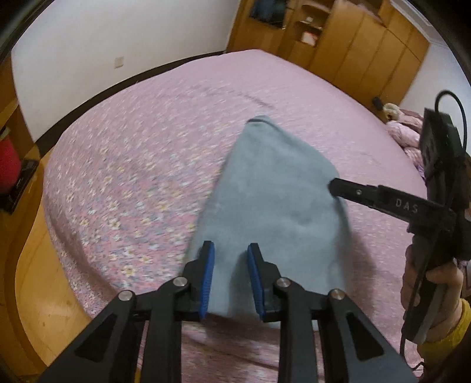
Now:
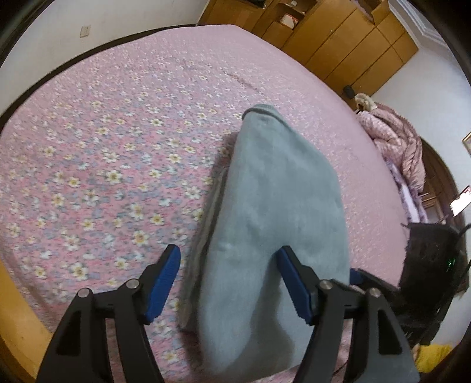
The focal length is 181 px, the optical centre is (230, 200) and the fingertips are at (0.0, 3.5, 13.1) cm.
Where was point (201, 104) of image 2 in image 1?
[218, 121]
